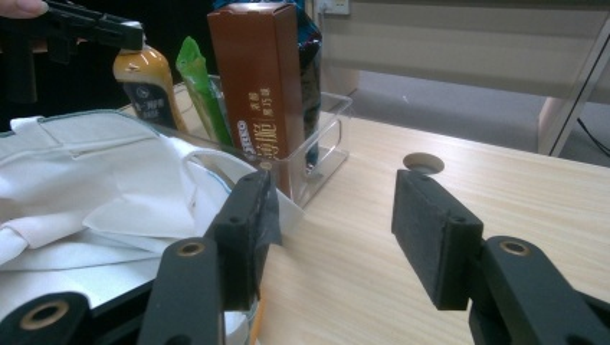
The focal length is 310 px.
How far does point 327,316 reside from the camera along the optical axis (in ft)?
0.777

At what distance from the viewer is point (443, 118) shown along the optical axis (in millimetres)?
1867

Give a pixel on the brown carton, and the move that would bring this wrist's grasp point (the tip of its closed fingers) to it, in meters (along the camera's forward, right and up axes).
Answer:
(261, 86), offset (0.137, -0.044, 0.075)

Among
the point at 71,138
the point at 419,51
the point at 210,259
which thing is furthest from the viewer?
the point at 419,51

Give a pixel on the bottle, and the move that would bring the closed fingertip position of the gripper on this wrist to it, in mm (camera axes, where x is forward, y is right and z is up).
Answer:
[147, 86], offset (232, -183, 102)

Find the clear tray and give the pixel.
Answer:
(324, 154)

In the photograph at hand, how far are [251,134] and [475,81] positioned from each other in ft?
4.689

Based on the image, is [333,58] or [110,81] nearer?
[110,81]

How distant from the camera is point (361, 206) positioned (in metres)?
0.334

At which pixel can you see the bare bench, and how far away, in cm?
(360, 265), 27.3 cm

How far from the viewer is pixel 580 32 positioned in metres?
1.125

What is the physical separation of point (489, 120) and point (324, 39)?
3.530 feet

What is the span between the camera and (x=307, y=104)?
0.315 meters

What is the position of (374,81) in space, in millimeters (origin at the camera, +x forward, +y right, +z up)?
(2387, 535, 702)

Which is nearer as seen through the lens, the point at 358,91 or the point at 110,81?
the point at 110,81

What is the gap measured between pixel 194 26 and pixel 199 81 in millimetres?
1307

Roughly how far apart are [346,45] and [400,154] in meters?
1.364

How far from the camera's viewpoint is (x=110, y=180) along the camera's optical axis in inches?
12.50

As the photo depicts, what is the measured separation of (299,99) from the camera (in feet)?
0.938

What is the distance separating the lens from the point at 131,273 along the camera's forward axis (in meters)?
0.271

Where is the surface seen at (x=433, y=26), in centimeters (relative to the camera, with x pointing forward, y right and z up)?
(136.0, 56.4, 64.1)
